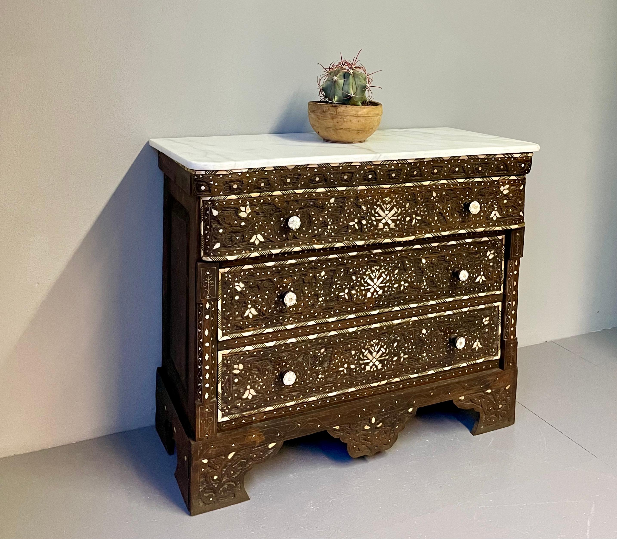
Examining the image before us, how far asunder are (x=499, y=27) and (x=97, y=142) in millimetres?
1558

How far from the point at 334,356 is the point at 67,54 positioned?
3.84 ft

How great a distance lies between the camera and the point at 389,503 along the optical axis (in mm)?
1952

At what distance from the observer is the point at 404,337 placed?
213cm

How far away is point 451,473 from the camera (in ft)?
6.90

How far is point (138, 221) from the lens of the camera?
2.17m

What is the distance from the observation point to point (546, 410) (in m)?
2.51

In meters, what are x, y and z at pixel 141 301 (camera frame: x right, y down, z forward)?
(-0.55, 0.11, 2.24)

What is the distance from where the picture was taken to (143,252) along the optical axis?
2203mm

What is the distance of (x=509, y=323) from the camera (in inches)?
90.7

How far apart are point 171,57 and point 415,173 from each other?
2.71 ft

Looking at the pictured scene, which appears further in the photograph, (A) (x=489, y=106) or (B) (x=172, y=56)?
(A) (x=489, y=106)

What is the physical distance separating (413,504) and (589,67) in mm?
1943

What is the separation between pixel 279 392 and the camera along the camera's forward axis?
197 centimetres

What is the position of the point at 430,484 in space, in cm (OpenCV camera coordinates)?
(37, 65, 205)

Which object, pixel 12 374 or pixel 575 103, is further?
pixel 575 103

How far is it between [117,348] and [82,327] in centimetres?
14

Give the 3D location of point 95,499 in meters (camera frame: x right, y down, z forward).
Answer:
(-0.61, 0.66, 1.93)

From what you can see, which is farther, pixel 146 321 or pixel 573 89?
pixel 573 89

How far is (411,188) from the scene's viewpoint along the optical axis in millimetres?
1986

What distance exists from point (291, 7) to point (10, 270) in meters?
1.21
